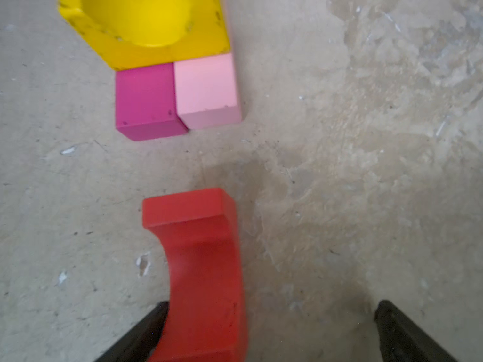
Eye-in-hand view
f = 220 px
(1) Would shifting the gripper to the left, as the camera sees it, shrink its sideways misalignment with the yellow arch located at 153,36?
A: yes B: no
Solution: A: yes
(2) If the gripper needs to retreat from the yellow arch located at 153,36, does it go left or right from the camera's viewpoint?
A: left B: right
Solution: B: right
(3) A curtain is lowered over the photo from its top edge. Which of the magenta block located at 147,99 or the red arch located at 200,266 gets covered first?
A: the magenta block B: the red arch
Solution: A: the magenta block
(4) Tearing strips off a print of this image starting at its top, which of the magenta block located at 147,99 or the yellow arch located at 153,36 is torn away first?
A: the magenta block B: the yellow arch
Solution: B: the yellow arch
